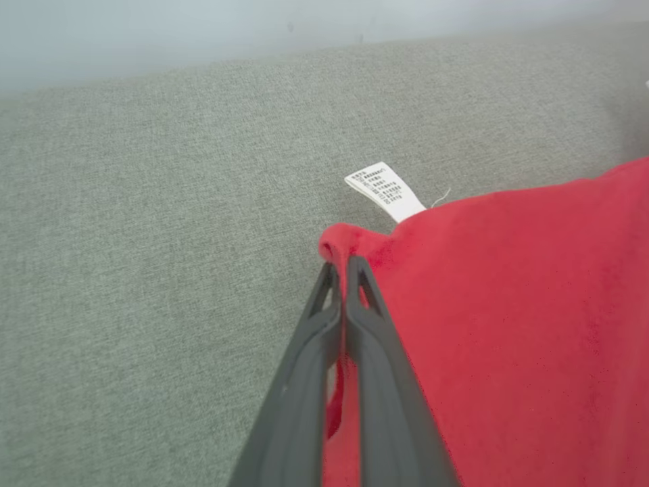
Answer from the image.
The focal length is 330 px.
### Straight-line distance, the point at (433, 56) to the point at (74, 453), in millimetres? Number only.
341

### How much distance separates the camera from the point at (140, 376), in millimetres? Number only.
135

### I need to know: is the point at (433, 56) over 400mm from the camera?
No.

